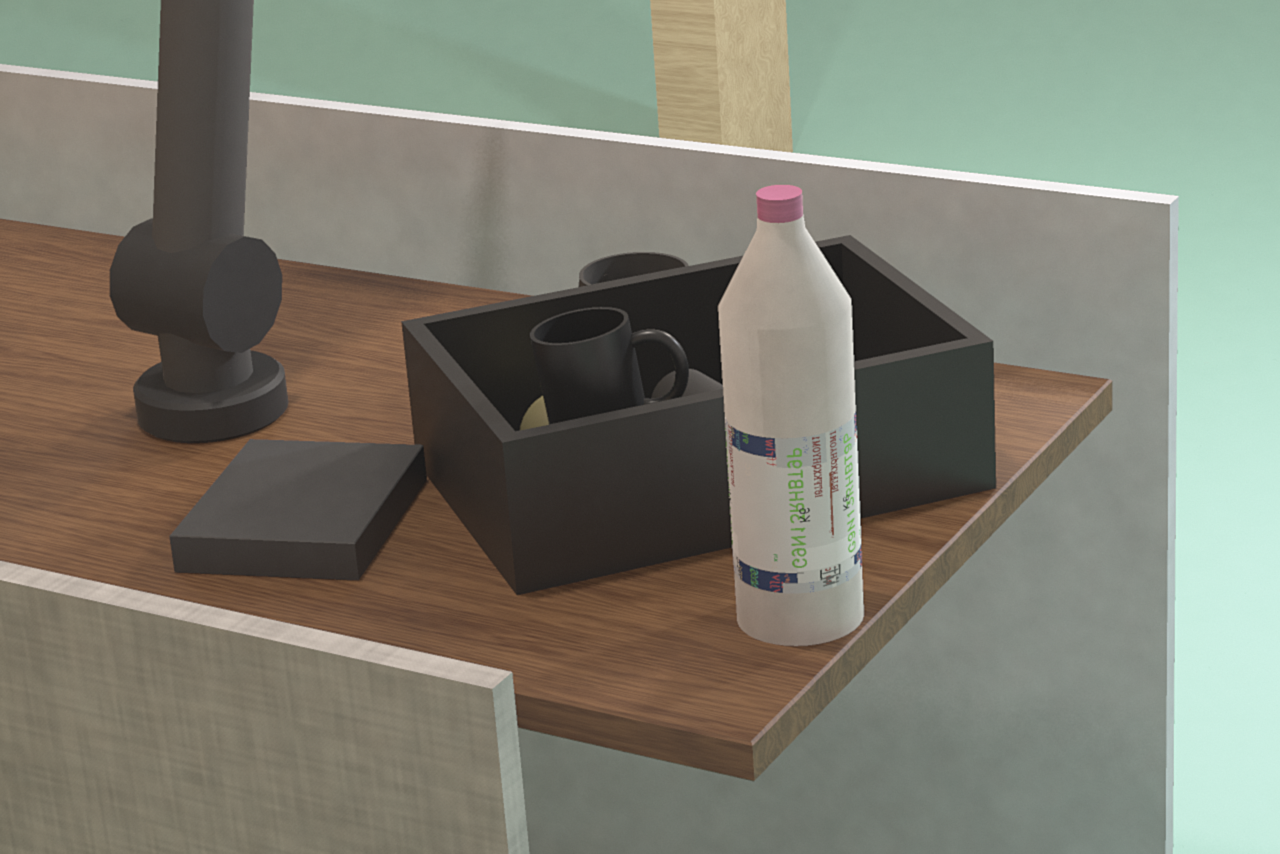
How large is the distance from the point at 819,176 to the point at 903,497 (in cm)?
47.6

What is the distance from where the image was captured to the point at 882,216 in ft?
8.346

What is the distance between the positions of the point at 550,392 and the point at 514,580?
140mm

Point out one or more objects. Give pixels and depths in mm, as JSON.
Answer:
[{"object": "bottle", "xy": [791, 434], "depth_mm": 1926}, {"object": "box", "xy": [300, 510], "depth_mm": 2170}]

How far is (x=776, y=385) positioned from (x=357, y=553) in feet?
1.242

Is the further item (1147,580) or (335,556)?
(1147,580)

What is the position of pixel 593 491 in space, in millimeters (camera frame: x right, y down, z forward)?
(-33, 46, 2078)

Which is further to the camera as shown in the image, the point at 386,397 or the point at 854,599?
the point at 386,397

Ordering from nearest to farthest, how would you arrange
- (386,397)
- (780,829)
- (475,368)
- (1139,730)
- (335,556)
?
(335,556)
(475,368)
(386,397)
(1139,730)
(780,829)

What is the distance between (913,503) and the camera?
2176 millimetres

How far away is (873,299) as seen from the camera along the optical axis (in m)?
2.317

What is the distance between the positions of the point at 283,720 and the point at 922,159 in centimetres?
350.3

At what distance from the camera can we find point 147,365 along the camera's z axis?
2.539m

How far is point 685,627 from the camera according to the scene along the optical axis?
2025 mm

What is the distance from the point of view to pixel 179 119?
2.320 meters

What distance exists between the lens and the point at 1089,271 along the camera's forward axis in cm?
246.4

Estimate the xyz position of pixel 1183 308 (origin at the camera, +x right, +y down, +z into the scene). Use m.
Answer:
(0.804, -0.175, 4.323)

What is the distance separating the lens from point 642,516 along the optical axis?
2.099 meters
